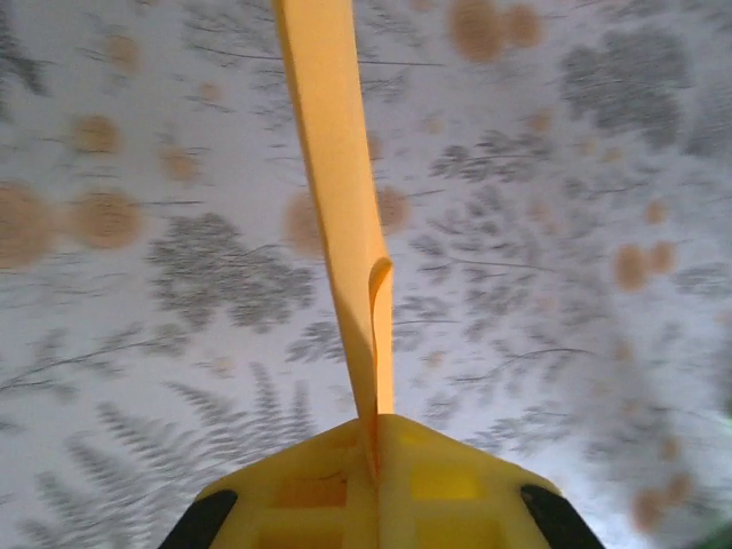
Compare the depth of the spot at column 151, row 495 and the spot at column 443, row 50. Which is farther? Answer in a sentence.
Looking at the spot at column 151, row 495 and the spot at column 443, row 50, the one further back is the spot at column 443, row 50.
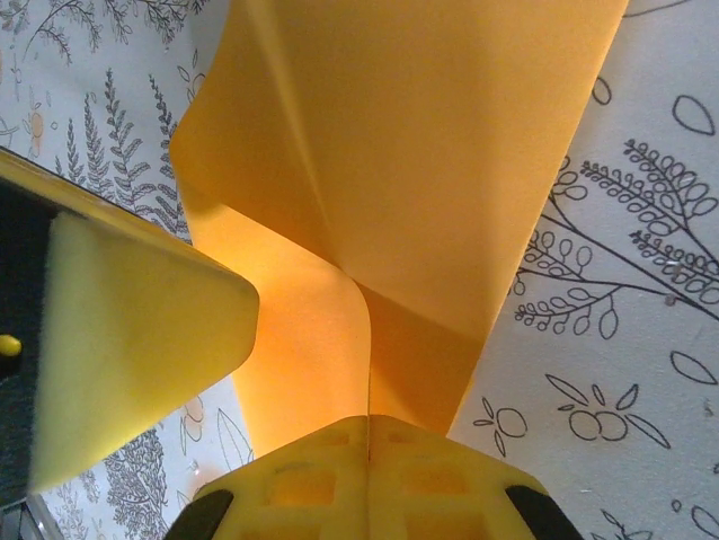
Compare the depth of the spot at column 494, row 90 and the spot at column 326, row 354. Which is farther? Answer in a sentence.
Looking at the spot at column 494, row 90 and the spot at column 326, row 354, the one further back is the spot at column 326, row 354.
